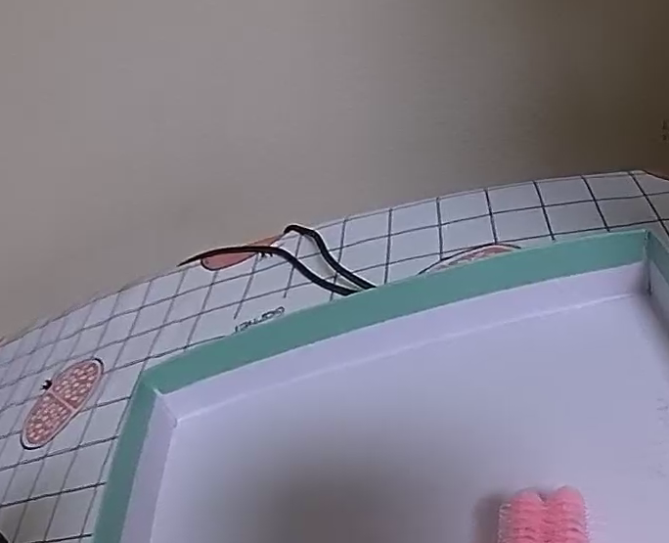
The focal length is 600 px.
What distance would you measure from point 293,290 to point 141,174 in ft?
0.71

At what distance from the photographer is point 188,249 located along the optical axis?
508 mm

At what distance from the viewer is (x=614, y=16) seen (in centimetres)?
35.3

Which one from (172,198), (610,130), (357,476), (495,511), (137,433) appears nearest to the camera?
(495,511)

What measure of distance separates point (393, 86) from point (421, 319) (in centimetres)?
22.4

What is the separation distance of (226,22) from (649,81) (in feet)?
0.96

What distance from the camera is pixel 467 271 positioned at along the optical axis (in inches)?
9.39

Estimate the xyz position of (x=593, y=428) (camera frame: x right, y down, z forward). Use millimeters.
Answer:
(86, 51, 183)

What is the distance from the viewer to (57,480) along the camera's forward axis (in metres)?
0.29

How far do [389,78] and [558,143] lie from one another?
0.419 feet

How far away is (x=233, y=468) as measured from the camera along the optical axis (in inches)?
9.17

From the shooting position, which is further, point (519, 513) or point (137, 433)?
point (137, 433)

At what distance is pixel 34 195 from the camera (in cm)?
49.5

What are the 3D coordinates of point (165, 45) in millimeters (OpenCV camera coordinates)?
(-133, -173, 418)

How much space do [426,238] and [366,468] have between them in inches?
6.29

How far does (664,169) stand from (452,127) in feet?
0.52

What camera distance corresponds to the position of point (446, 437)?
203 mm

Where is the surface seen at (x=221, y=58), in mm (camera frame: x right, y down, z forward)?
(-89, -158, 419)

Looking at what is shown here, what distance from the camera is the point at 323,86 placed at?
421mm

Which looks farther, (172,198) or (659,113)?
(172,198)

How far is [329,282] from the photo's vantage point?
13.04 inches

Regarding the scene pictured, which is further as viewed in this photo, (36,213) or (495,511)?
(36,213)

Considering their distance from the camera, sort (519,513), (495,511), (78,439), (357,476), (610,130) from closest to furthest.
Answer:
1. (519,513)
2. (495,511)
3. (357,476)
4. (78,439)
5. (610,130)
